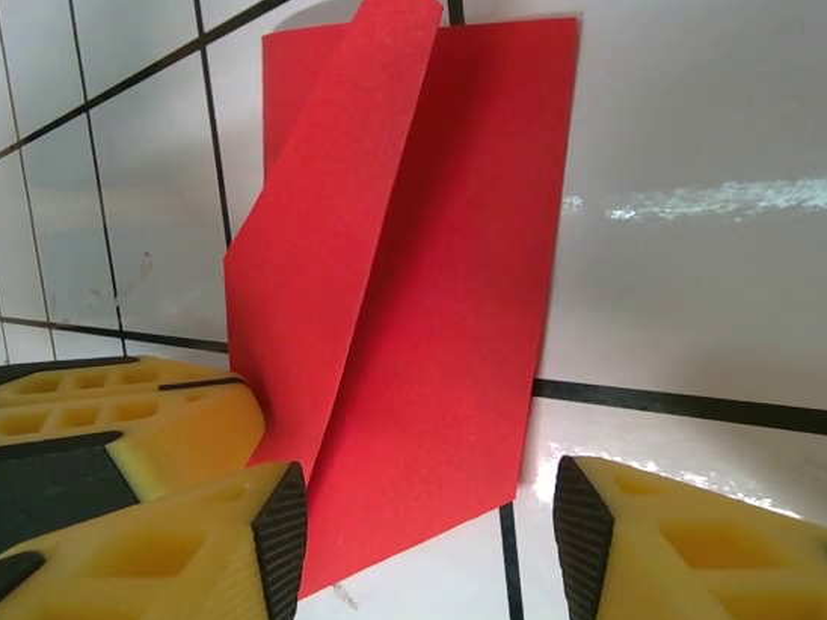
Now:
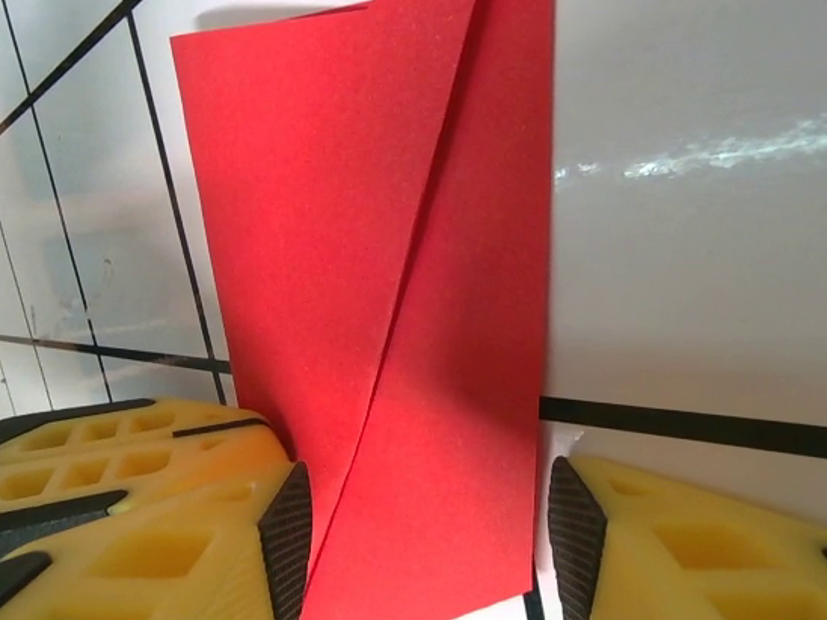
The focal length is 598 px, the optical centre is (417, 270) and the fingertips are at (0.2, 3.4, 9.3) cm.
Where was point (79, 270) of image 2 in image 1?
[114, 262]
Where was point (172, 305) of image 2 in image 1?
[210, 296]
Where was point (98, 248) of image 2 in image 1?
[139, 242]
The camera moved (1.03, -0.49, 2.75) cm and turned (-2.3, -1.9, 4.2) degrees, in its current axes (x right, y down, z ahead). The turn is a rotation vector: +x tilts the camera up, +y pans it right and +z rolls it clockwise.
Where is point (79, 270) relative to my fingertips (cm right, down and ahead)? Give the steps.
Match in image 1: (114, 262)
Lens distortion: small
With the camera's turn undone = (114, 262) rotated by (2.3, 1.9, -4.2) degrees = (138, 259)
Parallax in x = 138 − 79 = 59 px
Pixels from centre = 138 − 417 = -279 px
Depth = (focal length × move right − pixels from centre × move ahead) ÷ parallax = (598 × 1.03 − (-279) × 2.75) ÷ 59 = (615.94 − (-767.25)) ÷ 59 = 1383.19 ÷ 59 = 23.4 cm
Right of the camera ≈ -13.4 cm
Down from the camera ≈ 0.0 cm
From the fingertips = (right, down, depth) − fingertips = (-13.4, 0.0, 23.4) − (0.2, 3.4, 9.3) = (-13.6, -3.4, 14.1) cm
Between the fingers? no
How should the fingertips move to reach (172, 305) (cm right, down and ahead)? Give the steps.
Match in image 1: (210, 296)
Lens distortion: small
With the camera's turn undone = (210, 296) rotated by (2.3, 1.9, -4.2) degrees = (234, 286)
Parallax in x = 234 − 172 = 62 px
Pixels from centre = 234 − 417 = -183 px
Depth = (focal length × move right − pixels from centre × move ahead) ÷ parallax = (598 × 1.03 − (-183) × 2.75) ÷ 62 = (615.94 − (-503.25)) ÷ 62 = 1119.19 ÷ 62 = 18.1 cm
Right of the camera = (x − centre x) × depth ÷ focal length = (172 − 417) × 18.1 ÷ 598 = -7.4 cm
Down from the camera = (y − centre y) × depth ÷ focal length = (305 − 270) × 18.1 ÷ 598 = 1.1 cm
From the fingertips = (right, down, depth) − fingertips = (-7.4, 1.1, 18.1) − (0.2, 3.4, 9.3) = (-7.6, -2.3, 8.8) cm
Between the fingers? no
